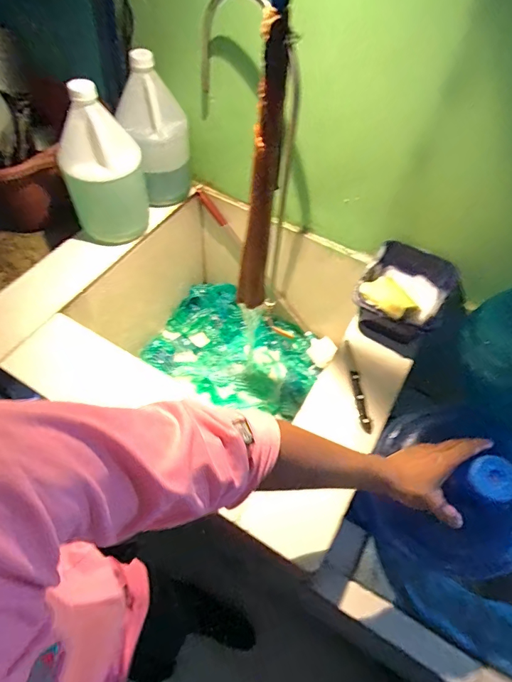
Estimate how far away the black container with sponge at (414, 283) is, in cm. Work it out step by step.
Endpoints: (367, 268), (459, 318)
Real span ~ 20.5 cm
Apparent span = sqrt((459 - 367)**2 + (318 - 268)**2) = 105 px
Focal length ~ 400 px
Depth = focal length * real span / apparent span = 400 * 20.5 / 105 = 78.1 cm
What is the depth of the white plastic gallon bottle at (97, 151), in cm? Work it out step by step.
Endpoints: (70, 80), (129, 242)
Real span ~ 33.6 cm
Apparent span = sqrt((129 - 70)**2 + (242 - 80)**2) = 172 px
Depth = focal length * real span / apparent span = 400 * 33.6 / 172 = 78.1 cm
